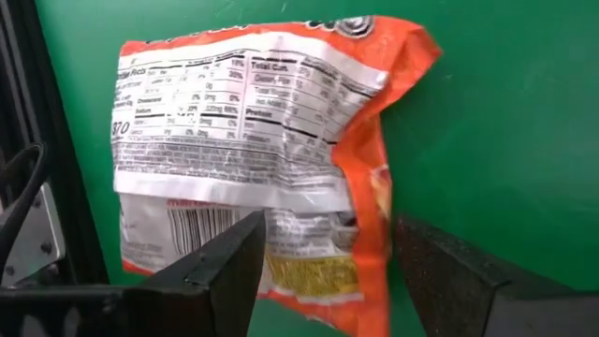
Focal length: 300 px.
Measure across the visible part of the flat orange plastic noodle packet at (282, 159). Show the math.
True span ≈ 11.2 cm
Endpoints: (111, 128), (390, 180)
Span in pixels = sqrt((390 - 111)^2 + (180 - 128)^2) = 284 px
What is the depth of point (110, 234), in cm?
19.9
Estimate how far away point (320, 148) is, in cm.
10.4
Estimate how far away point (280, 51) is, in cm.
10.1
